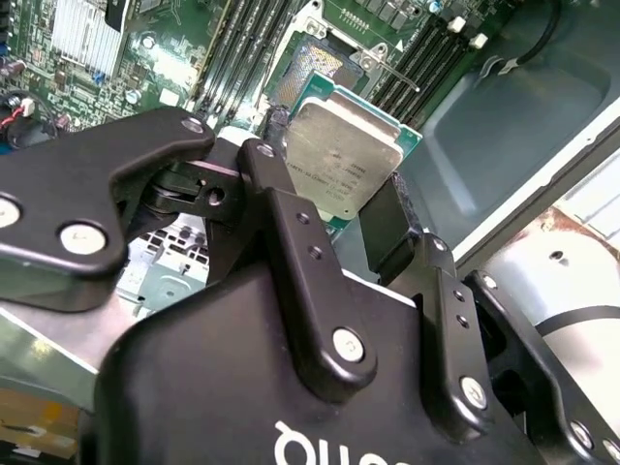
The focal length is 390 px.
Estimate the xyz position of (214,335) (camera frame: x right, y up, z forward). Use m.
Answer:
(-0.016, -0.017, 0.064)

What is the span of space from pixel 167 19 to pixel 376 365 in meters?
0.288

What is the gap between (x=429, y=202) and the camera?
25.7cm

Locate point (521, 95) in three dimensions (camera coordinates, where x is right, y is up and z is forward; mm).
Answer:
(126, 80, 224)

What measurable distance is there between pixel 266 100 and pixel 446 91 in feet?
0.455

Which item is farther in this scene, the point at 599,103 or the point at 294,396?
the point at 599,103

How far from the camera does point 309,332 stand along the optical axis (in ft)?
0.214

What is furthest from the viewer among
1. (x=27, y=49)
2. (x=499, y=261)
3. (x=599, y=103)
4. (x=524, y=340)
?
(x=499, y=261)

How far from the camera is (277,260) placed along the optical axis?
8.1cm

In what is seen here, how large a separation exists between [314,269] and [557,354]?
1.173 ft

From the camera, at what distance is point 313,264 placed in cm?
7.8

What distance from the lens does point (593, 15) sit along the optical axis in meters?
0.195

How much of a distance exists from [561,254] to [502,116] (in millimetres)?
219

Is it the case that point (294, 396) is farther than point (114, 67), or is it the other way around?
point (114, 67)

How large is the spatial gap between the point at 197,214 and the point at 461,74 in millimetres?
257

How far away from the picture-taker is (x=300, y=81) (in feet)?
0.950

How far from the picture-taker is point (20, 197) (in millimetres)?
60

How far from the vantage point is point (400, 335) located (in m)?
0.087

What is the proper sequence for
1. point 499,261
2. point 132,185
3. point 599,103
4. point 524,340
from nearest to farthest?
1. point 132,185
2. point 524,340
3. point 599,103
4. point 499,261

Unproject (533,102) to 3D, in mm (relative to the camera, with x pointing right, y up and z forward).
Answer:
(125, 71, 210)

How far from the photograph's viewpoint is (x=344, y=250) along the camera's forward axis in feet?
1.138

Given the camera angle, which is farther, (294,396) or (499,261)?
(499,261)

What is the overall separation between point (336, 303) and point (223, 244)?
0.151 feet
